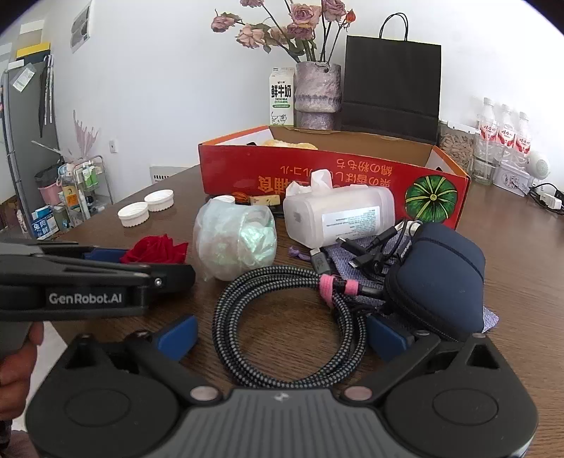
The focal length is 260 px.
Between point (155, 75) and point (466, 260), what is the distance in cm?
131.6

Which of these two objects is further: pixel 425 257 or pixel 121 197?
pixel 121 197

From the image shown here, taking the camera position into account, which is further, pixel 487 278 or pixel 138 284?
pixel 487 278

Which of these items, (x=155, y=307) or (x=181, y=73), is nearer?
(x=155, y=307)

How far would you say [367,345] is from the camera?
0.14m

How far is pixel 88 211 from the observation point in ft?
4.52

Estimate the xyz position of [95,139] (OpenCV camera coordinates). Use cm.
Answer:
(-126.5, -77.7, 131.0)

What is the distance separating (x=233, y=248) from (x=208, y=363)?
0.239 ft

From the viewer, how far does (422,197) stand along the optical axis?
24.4 cm

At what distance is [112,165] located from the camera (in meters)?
1.35

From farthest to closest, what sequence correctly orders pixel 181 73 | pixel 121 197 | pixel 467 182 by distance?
pixel 121 197 → pixel 181 73 → pixel 467 182

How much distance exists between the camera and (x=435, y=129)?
50.9 centimetres

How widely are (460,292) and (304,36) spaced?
65.1cm

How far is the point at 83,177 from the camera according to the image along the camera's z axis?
119.1cm

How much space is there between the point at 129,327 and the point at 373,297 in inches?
6.61

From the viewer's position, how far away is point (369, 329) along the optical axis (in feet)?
0.45

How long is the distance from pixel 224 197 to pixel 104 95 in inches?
60.67

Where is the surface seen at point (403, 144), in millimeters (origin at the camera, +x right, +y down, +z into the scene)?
(217, -198, 408)

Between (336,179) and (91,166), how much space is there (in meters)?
1.59

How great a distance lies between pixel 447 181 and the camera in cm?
22.4

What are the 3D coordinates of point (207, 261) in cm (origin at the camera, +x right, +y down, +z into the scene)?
(-5.1, 0.5, 17.2)

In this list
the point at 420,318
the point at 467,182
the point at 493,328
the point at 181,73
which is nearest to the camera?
the point at 420,318

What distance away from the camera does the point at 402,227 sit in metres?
0.20
